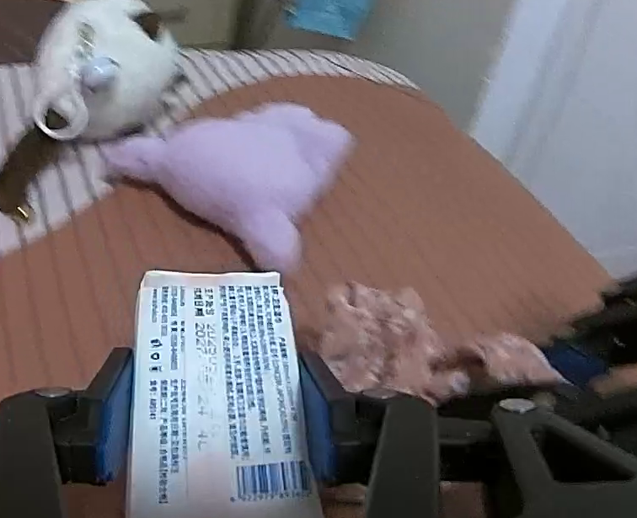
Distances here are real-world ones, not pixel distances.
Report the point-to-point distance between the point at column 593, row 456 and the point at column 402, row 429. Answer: That's roughly 3.0 cm.
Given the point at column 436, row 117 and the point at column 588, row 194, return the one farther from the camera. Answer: That's the point at column 588, row 194.
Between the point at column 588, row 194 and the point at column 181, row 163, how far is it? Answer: ~87.4 cm
